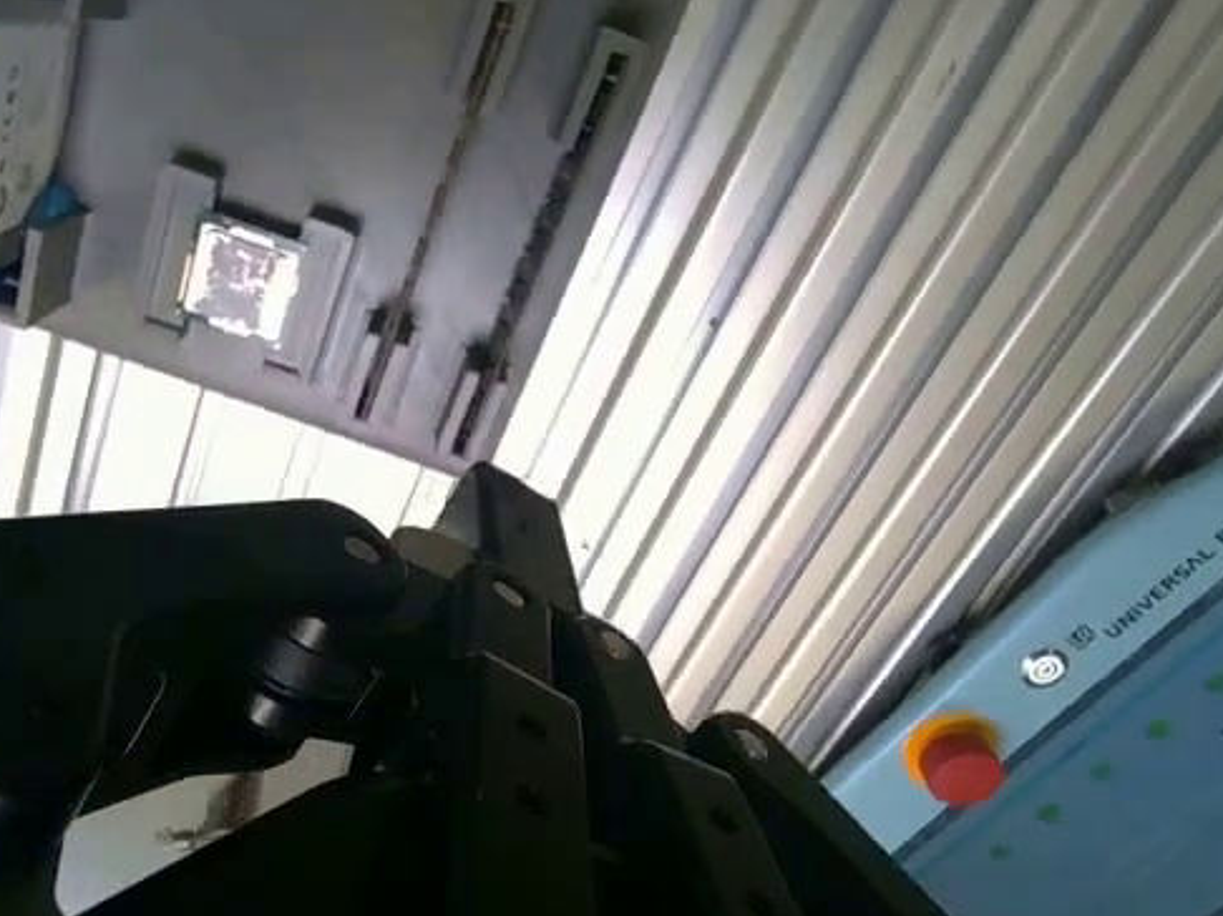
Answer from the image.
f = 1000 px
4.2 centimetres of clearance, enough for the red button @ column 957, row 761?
Yep

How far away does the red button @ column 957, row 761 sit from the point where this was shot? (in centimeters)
It's 38.3 centimetres away.

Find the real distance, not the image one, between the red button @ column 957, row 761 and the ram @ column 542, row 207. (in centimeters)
I get 26.1 centimetres.

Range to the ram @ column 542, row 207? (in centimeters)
The ram @ column 542, row 207 sits about 32.8 centimetres away.

